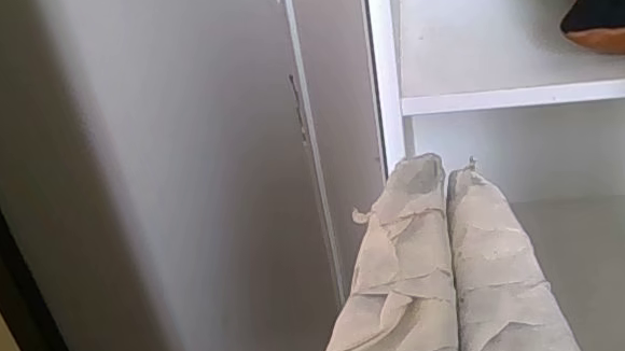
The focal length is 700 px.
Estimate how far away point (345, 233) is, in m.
0.482
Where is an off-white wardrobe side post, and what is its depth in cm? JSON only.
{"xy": [316, 84], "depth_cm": 40.7}
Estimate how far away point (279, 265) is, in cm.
49.5
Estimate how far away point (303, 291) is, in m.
0.511
